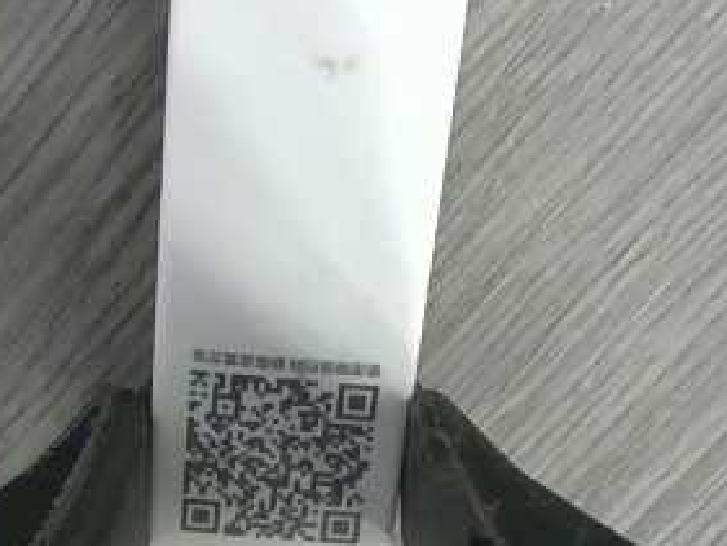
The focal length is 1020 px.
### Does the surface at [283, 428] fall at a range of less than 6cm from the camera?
No

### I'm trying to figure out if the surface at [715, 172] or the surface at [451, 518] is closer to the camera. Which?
The surface at [451, 518]

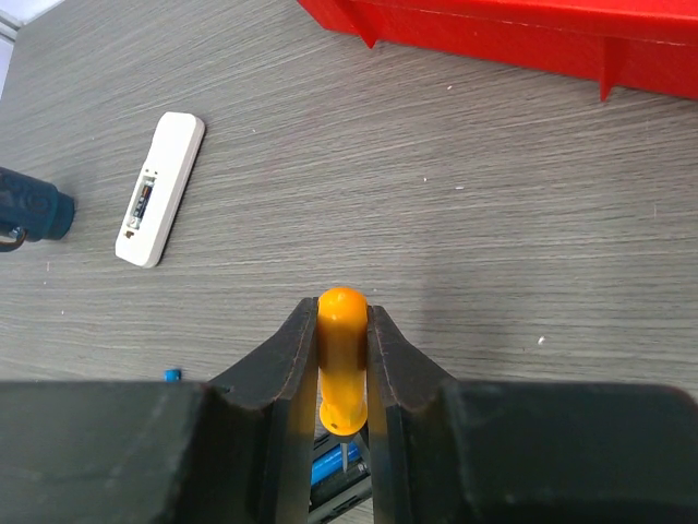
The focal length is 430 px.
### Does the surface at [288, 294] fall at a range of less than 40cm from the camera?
Yes

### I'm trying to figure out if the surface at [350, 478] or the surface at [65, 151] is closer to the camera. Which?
The surface at [350, 478]

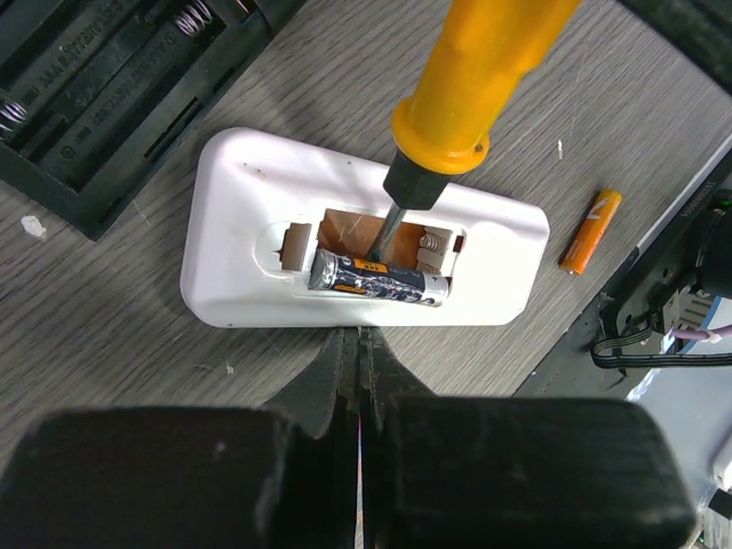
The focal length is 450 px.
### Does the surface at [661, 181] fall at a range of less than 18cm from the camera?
No

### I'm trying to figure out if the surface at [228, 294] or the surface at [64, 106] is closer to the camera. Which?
The surface at [64, 106]

